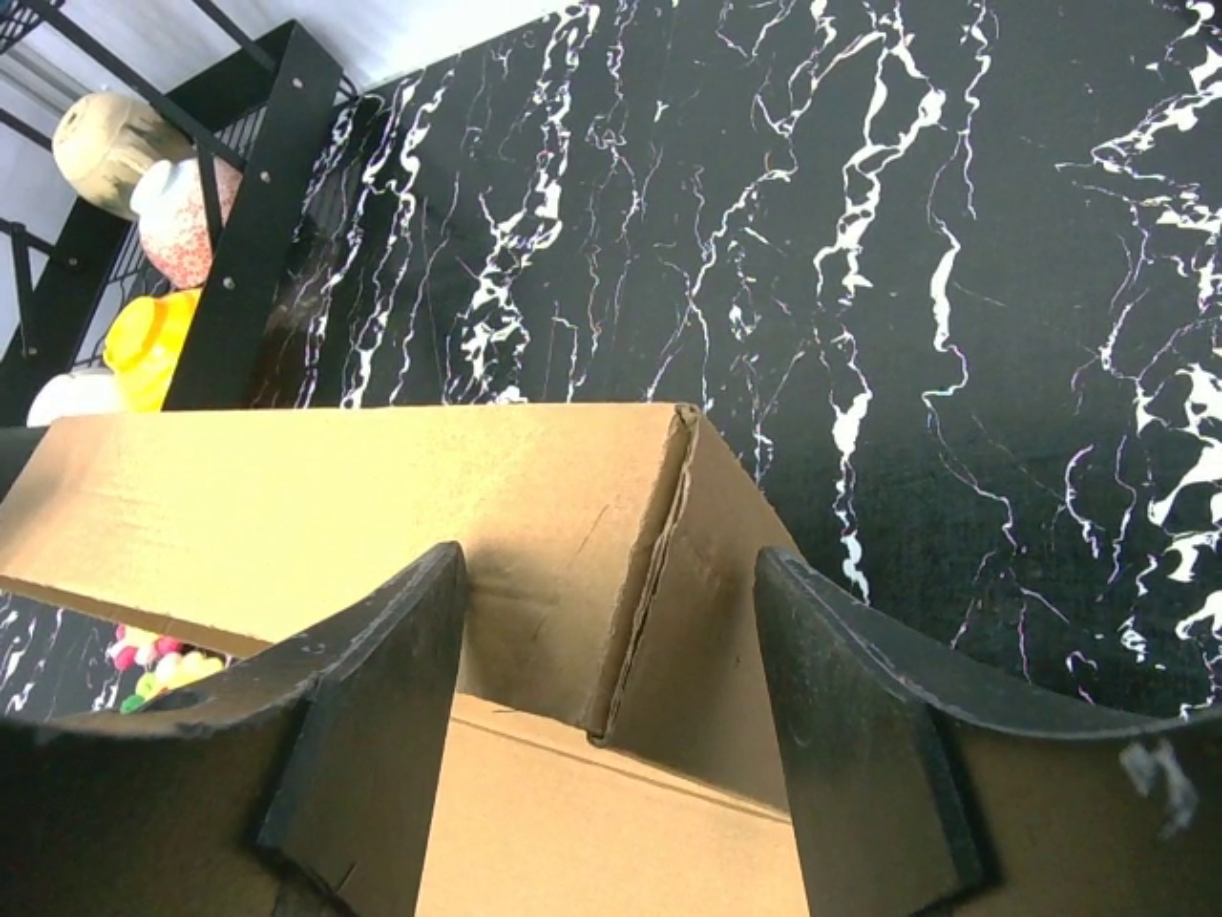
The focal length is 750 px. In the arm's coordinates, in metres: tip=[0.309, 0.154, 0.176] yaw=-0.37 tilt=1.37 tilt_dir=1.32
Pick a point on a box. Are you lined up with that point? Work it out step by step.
Box: pixel (613, 526)
Going straight down, the gripper lands at: (609, 564)
Offset right in the picture ≈ 0.009 m
Offset up in the picture ≈ 0.000 m
Picture right, in the arm's axes = (cos(yaw), sin(yaw)) = (cos(-0.37), sin(-0.37)) = (0.932, -0.362)
Picture up, in the arm's axes = (-sin(yaw), cos(yaw)) = (0.362, 0.932)
Move = offset right * picture right + offset up * picture up = 0.009 * (0.932, -0.362) + 0.000 * (0.362, 0.932) = (0.008, -0.003) m
New position = tip + move = (0.309, 0.154) + (0.008, -0.003) = (0.317, 0.151) m
Distance to move = sqrt(0.008^2 + (-0.003)^2) = 0.009 m
Lined up (within 0.02 m)? 0.009 < 0.02, so yes
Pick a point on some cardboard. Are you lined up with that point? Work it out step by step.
Cardboard: pixel (548, 822)
Going straight down, the gripper lands at: (609, 564)
Offset right in the picture ≈ -0.125 m
Offset up in the picture ≈ -0.042 m
Picture right, in the arm's axes = (cos(yaw), sin(yaw)) = (cos(-0.37), sin(-0.37)) = (0.932, -0.362)
Picture up, in the arm's axes = (-sin(yaw), cos(yaw)) = (0.362, 0.932)
Move = offset right * picture right + offset up * picture up = -0.125 * (0.932, -0.362) + (-0.042) * (0.362, 0.932) = (-0.132, 0.006) m
New position = tip + move = (0.309, 0.154) + (-0.132, 0.006) = (0.177, 0.160) m
Distance to move = sqrt((-0.132)^2 + 0.006^2) = 0.132 m
Lined up (within 0.02 m)? 0.132 >= 0.02, so no
